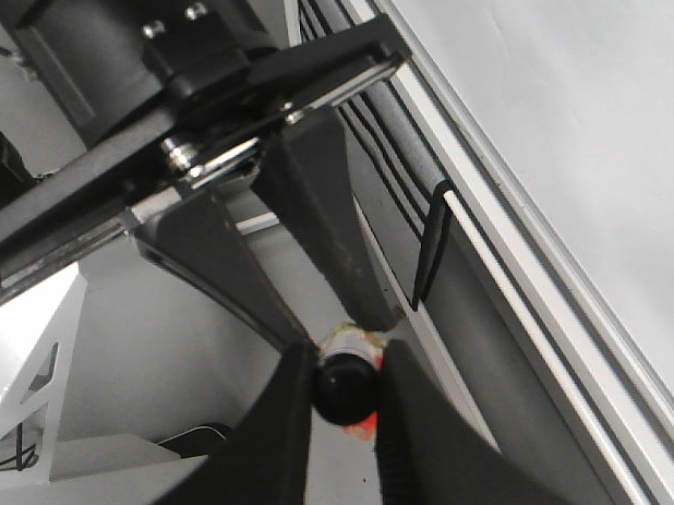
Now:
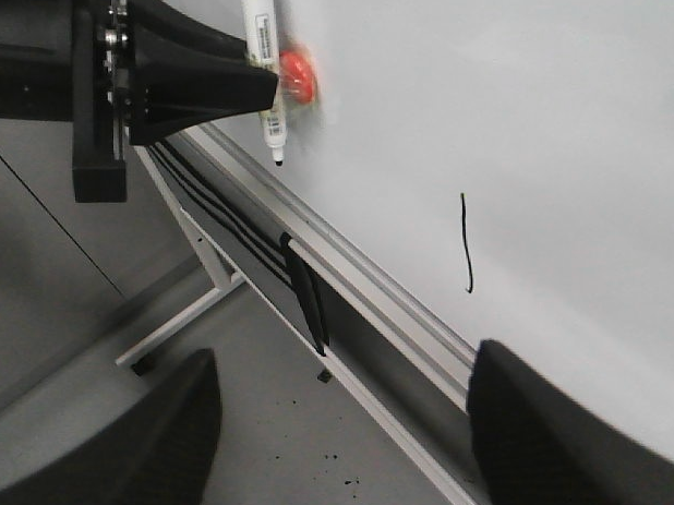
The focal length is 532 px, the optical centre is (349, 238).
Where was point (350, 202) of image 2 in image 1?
[591, 183]
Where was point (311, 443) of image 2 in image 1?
hidden
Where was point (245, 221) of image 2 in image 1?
[398, 153]
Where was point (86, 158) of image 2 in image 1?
moved
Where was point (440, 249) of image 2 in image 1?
out of view
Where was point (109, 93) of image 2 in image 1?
moved
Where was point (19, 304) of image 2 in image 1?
hidden
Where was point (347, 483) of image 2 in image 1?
hidden
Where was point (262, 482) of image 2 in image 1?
hidden
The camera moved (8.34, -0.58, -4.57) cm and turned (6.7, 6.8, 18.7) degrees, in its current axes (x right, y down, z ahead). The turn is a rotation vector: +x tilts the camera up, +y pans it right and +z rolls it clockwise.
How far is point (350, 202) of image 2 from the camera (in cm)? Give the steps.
In image 1: (591, 183)
Lens distortion: small
With the camera's turn undone = (591, 183) rotated by (-6.7, -6.8, -18.7) degrees = (498, 185)
Shift in x = 498 - 350 = 148 px
Pixels from centre = 498 - 349 = 149 px
Depth = (focal length * move right - pixels from centre * move ahead) / shift = (532 * 8.34 - 149 * (-4.57)) / 148 = (4436.88 - (-680.93)) / 148 = 5117.81 / 148 = 34.6 cm
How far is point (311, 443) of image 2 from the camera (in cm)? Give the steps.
In image 1: hidden, so can't triangulate
Depth ~ 117.7 cm
